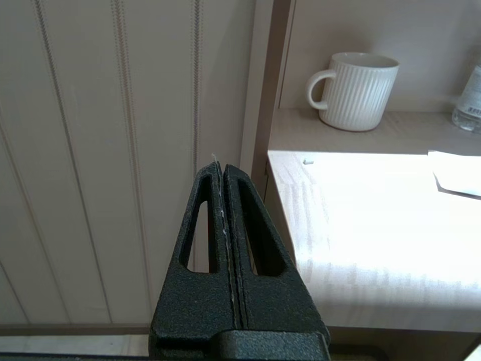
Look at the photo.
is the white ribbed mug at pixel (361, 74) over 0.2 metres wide no
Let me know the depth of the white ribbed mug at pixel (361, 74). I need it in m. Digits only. 0.463
